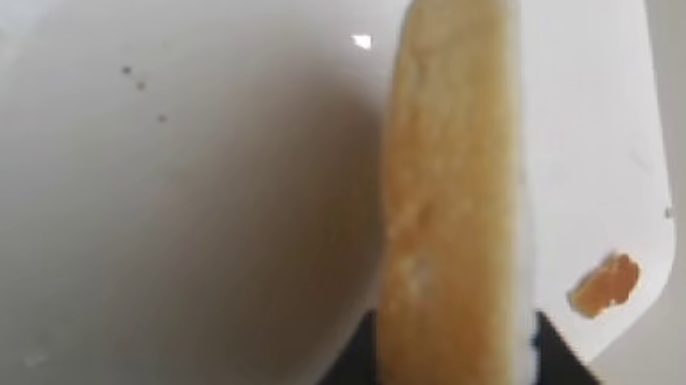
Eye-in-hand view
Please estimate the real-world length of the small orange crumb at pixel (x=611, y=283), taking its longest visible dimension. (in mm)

22

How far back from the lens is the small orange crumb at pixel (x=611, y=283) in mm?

244

